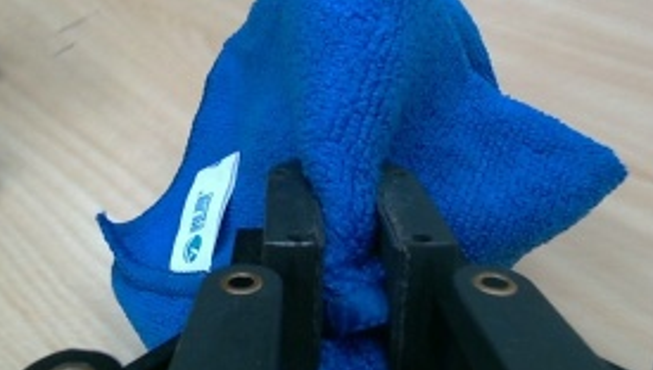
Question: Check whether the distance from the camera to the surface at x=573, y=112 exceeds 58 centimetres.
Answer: no

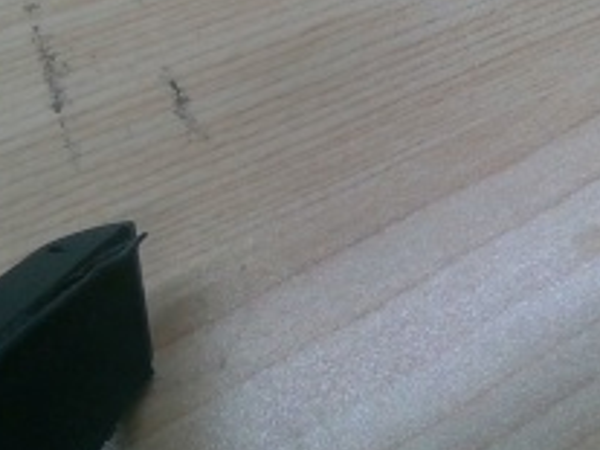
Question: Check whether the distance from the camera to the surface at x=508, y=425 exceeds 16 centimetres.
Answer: no

